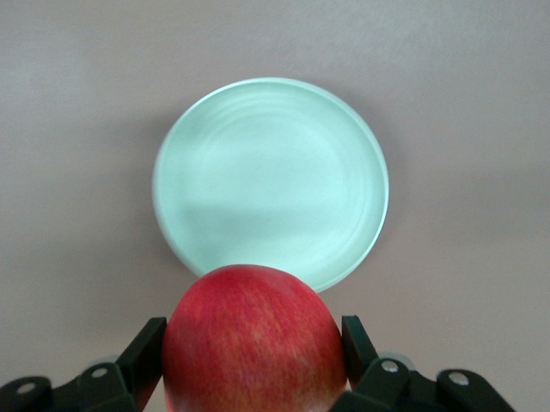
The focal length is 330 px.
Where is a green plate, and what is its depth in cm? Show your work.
Position in the image: (270, 176)
Endpoints: (155, 166), (388, 196)
Size in the image = sqrt((388 - 155)^2 + (196 - 166)^2) = 235 px
True size: about 22.3 cm
Depth = focal length * true size / size in the image = 330 * 22.3 / 235 = 31.3 cm
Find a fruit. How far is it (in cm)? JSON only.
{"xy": [253, 341], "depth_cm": 11.1}
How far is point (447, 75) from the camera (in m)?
0.292
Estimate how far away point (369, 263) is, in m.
0.362
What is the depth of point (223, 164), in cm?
32.6
